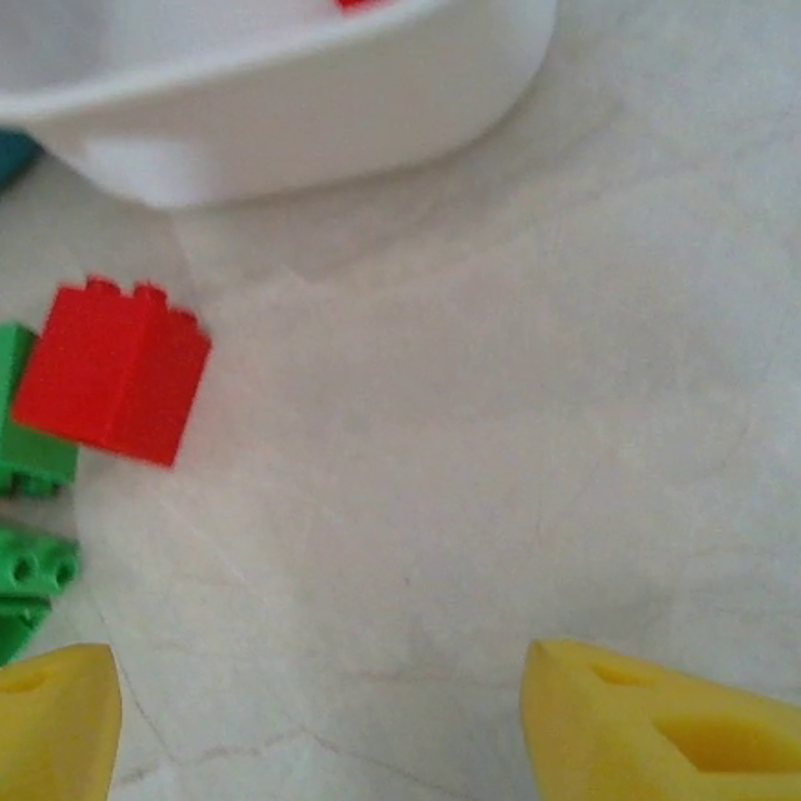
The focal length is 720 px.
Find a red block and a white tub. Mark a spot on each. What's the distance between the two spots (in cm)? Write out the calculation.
Red block: at (119, 361), depth ≈ 17.3 cm
White tub: at (188, 88), depth ≈ 14.3 cm
Gap in the image plane ≈ 5.7 cm
Depth gap = 17.3 - 14.3 = 3.0 cm
Total distance = √(gap in the image plane² + depth gap²) = √(5.7² + 3.0²) = 6.4 cm
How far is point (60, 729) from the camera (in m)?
0.074
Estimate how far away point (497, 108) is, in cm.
17.7
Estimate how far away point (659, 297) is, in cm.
16.3
